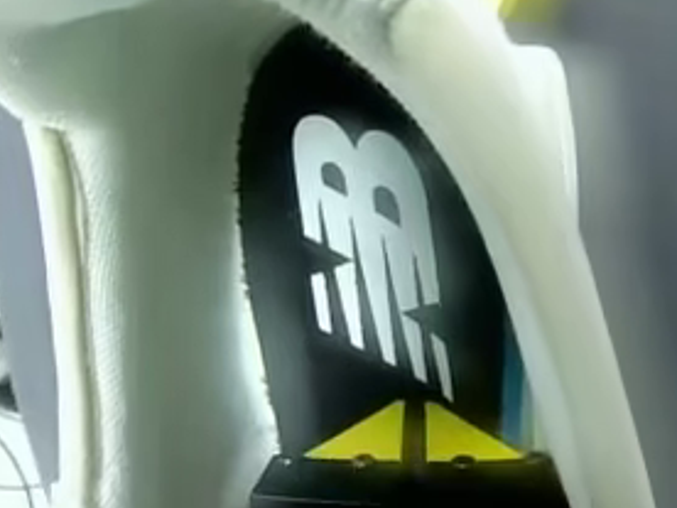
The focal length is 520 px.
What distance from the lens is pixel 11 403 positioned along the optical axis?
0.854 metres

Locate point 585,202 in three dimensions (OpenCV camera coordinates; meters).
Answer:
(0.059, -0.012, 0.115)

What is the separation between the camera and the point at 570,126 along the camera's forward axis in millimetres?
110

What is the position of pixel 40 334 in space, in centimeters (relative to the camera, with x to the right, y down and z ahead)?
(-13.9, 3.9, 20.9)

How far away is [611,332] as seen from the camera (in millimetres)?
115

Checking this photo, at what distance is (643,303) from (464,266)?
0.049 metres

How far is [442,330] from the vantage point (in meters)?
0.110

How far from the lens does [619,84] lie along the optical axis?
108 millimetres

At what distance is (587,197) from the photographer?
0.114m

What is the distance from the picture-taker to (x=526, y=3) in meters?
0.115

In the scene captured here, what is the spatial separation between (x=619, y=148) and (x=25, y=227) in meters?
0.234

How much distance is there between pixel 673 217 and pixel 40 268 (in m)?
0.235

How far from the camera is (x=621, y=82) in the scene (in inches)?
4.24

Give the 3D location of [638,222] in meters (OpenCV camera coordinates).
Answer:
(0.072, -0.007, 0.110)

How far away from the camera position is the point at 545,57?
0.353 feet
